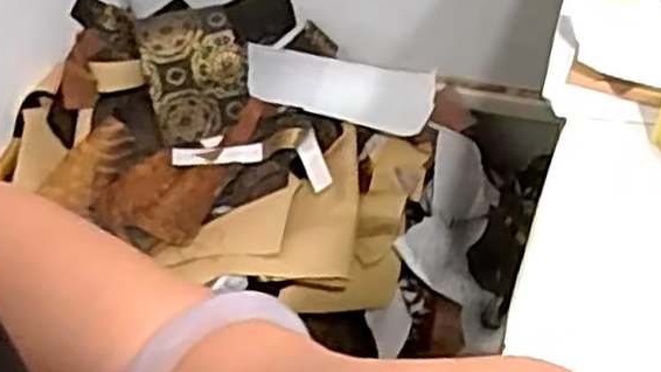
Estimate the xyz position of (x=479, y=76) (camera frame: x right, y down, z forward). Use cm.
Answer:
(15.3, -11.3, 90.4)

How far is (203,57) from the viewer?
914mm

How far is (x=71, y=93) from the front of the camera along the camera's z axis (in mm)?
926

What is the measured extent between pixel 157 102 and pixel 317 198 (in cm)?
19.6

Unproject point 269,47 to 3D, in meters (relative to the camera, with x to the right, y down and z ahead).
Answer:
(-0.063, -0.148, 0.969)

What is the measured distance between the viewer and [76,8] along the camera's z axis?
97.2 centimetres

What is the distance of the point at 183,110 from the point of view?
0.930 meters

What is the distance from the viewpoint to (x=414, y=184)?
87.7 cm

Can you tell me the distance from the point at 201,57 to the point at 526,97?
32.8 centimetres

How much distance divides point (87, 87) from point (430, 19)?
0.343m

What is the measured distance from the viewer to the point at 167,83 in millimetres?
919

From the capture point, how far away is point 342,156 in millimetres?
875

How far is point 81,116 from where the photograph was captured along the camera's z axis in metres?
0.909

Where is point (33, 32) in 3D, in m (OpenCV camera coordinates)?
(-0.299, -0.158, 0.974)

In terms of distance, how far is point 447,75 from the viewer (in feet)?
3.020
